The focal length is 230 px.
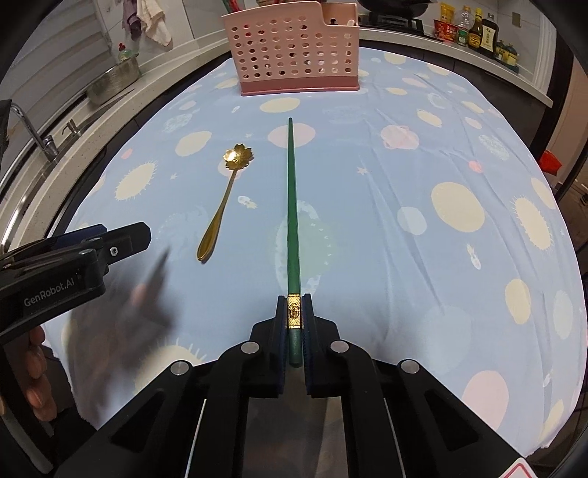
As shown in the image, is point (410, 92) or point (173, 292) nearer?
point (173, 292)

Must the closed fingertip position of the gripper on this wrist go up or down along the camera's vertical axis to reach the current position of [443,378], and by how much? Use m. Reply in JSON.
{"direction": "down", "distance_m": 0.037}

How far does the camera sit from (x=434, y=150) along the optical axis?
182mm

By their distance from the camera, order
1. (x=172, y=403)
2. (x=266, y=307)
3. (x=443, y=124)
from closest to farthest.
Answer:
(x=172, y=403), (x=266, y=307), (x=443, y=124)

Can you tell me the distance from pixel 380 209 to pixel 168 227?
0.168m

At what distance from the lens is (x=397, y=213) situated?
0.491ft

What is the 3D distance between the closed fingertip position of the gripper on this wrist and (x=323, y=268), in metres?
0.029

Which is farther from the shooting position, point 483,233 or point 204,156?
point 204,156

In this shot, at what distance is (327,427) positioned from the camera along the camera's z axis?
89mm

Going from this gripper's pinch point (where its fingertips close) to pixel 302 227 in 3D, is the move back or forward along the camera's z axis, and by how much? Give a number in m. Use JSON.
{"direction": "forward", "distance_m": 0.023}

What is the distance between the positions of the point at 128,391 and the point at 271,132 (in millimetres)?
267

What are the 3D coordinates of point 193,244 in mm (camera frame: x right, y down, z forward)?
(-75, -2, 157)

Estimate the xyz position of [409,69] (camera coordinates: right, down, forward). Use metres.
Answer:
(0.241, -0.375, 0.324)

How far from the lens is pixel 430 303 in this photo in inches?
4.55

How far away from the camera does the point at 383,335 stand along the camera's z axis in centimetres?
11.1

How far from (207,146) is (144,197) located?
8.8 centimetres

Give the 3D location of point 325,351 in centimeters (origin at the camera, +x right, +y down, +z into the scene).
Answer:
(1.1, 3.7, 7.5)

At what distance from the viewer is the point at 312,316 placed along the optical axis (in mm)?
97

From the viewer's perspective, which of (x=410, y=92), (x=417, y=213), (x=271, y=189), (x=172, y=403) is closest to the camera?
(x=172, y=403)

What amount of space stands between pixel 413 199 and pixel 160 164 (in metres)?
0.267

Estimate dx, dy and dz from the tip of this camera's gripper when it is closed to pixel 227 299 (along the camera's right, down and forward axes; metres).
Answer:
(-0.043, -0.005, 0.003)

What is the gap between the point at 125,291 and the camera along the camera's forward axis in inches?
5.65

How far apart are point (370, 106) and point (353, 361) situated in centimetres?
27.9

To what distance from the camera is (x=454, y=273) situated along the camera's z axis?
12.2 centimetres

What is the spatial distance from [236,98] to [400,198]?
29.2cm

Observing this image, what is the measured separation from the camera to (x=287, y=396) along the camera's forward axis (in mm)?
100
